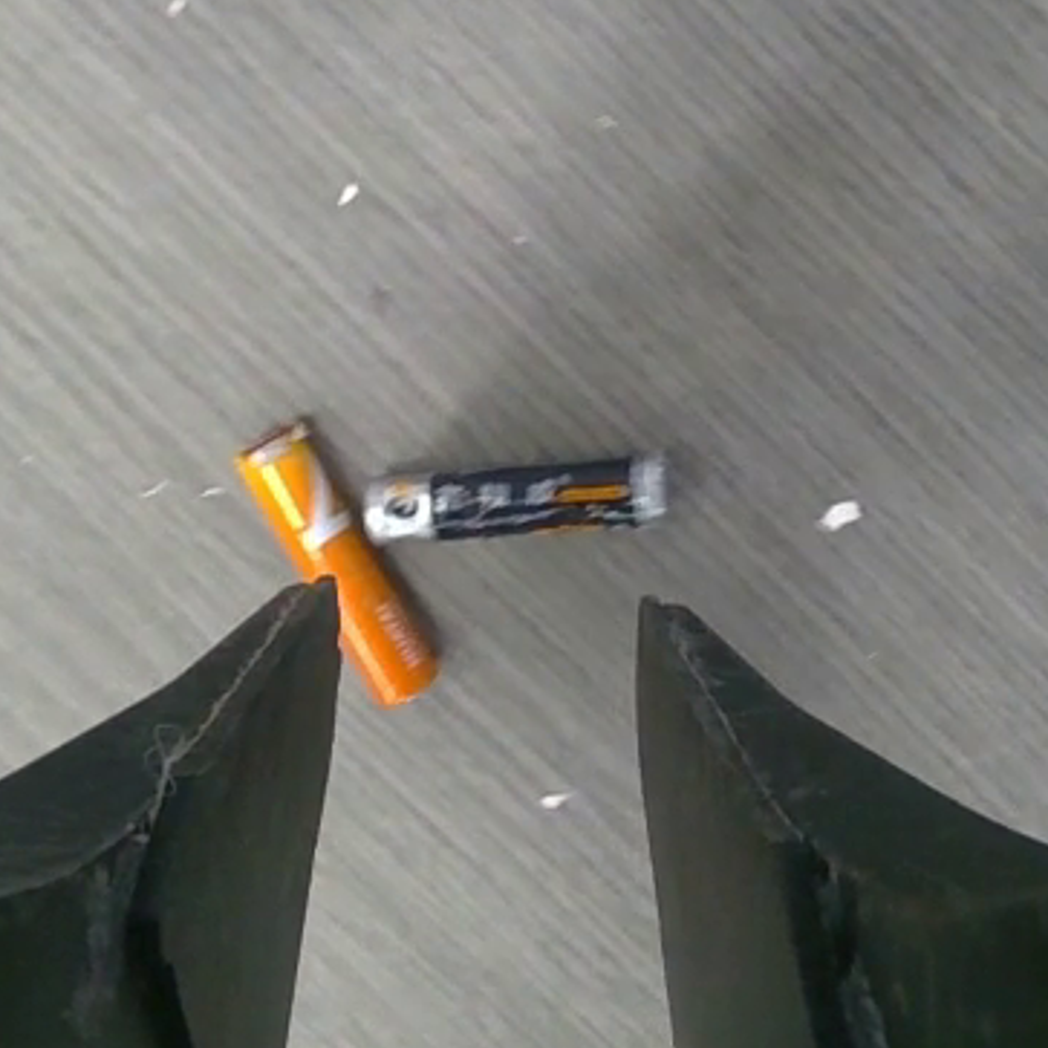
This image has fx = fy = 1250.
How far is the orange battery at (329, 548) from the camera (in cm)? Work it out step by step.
Physical size ≈ 4.3 cm
Opposite edges: (265, 436), (413, 693)
Apparent size = √((413 - 265)² + (693 - 436)²) = 297 px
Distance = focal length × physical size / apparent size = 1250 × 4.3 / 297 = 18.1 cm
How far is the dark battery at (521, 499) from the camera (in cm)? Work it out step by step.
Physical size ≈ 4.3 cm
Opposite edges: (362, 513), (664, 488)
Apparent size = √((664 - 362)² + (513 - 488)²) = 303 px
Distance = focal length × physical size / apparent size = 1250 × 4.3 / 303 = 17.7 cm
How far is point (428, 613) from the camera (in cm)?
18.7
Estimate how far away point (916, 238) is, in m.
0.16
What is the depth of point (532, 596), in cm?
18.3
